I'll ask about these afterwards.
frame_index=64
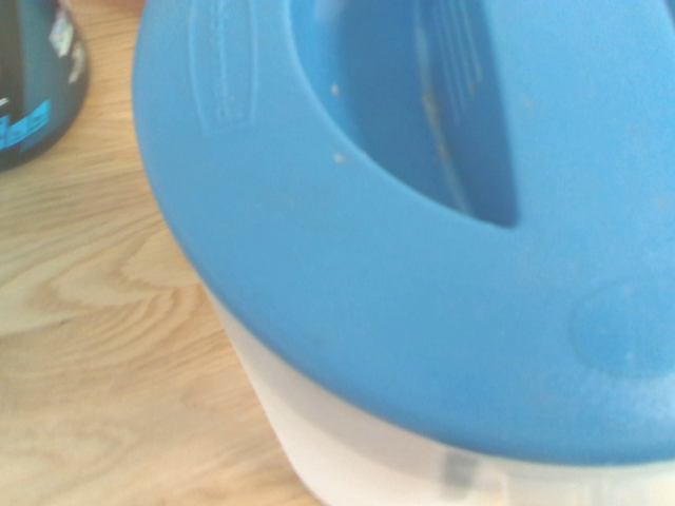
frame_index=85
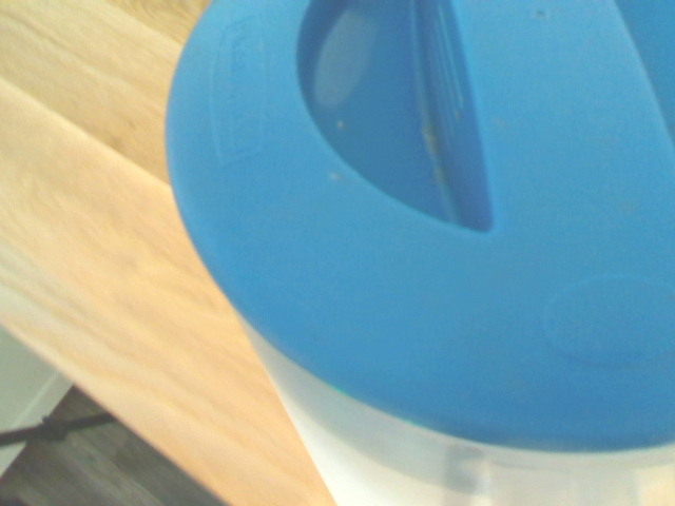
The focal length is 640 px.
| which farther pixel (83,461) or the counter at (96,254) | Pixel (83,461). |
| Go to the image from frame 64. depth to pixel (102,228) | 345 mm. |
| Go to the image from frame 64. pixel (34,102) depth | 325 mm. |
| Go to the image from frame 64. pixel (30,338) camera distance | 320 mm. |
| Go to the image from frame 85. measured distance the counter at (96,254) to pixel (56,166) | 86 mm. |
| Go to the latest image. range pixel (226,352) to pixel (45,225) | 178 mm. |
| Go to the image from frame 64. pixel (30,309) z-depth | 326 mm. |
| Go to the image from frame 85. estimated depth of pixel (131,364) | 454 mm. |
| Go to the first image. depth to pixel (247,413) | 306 mm. |
